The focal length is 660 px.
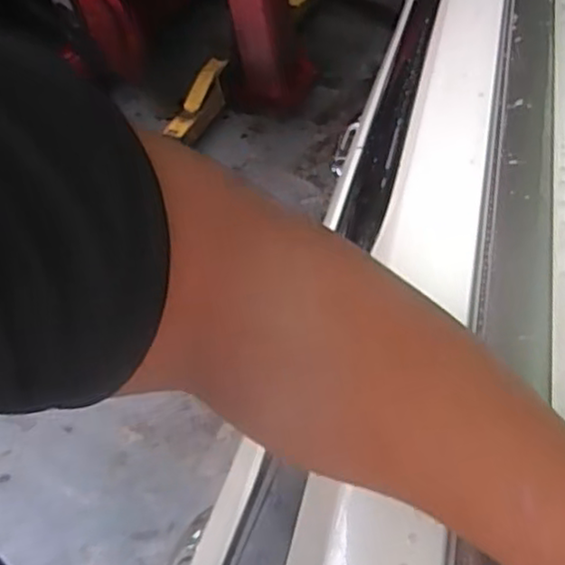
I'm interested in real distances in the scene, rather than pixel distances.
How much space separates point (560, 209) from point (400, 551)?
0.954ft

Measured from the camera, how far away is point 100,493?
82.95 inches

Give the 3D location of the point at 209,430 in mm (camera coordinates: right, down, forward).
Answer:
(-235, 504, 2285)

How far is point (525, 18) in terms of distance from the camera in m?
0.63

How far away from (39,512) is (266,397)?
203.1cm

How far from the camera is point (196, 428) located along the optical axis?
2.26 meters

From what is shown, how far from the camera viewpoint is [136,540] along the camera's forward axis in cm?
196.7

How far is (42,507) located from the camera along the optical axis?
6.838ft

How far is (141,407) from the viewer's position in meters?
2.28

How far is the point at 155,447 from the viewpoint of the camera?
2.22 m

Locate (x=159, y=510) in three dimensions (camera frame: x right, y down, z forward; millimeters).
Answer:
(-348, 671, 2001)

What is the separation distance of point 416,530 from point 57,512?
1938 millimetres

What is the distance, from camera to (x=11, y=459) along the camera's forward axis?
85.77 inches

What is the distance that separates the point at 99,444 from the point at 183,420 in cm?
26.0

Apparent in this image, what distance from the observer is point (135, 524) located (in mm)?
1993

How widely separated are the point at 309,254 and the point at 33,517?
205.5 cm

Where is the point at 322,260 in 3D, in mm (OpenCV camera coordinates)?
(17, -8, 269)
